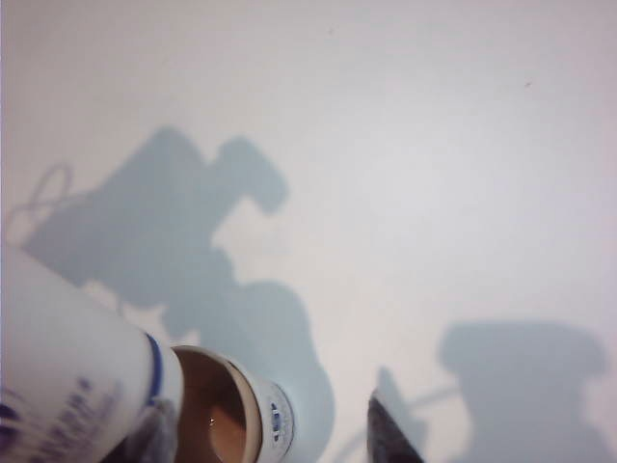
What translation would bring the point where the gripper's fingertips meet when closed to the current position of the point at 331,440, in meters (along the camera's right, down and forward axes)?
(0.019, 0.092, 0.174)

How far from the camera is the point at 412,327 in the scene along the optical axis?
27.8 centimetres

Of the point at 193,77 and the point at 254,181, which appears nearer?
the point at 254,181

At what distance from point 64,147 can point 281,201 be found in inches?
8.98

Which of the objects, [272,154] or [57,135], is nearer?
[272,154]

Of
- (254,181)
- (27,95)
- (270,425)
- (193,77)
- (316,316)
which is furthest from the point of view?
(27,95)

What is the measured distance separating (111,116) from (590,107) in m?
0.387

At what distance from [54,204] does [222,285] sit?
18.7cm

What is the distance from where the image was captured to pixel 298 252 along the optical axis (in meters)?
0.315

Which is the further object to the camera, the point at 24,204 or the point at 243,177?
the point at 24,204

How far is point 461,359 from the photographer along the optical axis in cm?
26.5

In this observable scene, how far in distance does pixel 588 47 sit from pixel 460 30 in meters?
0.089

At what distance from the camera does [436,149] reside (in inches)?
12.24

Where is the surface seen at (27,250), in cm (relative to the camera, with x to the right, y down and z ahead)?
(-24.8, 1.7, 38.1)

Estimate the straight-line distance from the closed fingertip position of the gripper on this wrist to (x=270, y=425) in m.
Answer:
0.121

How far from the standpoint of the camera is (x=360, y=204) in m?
0.313

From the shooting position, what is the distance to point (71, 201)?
1.264 feet

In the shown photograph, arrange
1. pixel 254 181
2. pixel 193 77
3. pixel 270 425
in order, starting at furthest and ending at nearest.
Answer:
pixel 193 77
pixel 254 181
pixel 270 425

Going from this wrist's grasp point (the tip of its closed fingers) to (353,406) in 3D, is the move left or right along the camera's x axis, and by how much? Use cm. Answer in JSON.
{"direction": "right", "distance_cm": 3.3}

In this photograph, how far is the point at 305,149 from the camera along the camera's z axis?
1.114 feet

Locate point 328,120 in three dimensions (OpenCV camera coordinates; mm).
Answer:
(11, -86, 343)

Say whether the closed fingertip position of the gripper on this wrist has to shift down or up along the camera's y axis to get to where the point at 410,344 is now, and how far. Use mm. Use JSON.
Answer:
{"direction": "down", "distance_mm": 35}

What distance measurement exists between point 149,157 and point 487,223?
276mm

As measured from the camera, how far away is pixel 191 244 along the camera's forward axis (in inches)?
13.39

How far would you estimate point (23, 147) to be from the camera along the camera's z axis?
0.424 meters

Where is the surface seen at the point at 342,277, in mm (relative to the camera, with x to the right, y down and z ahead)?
(20, 32, 300)

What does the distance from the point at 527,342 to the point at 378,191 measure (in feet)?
0.441
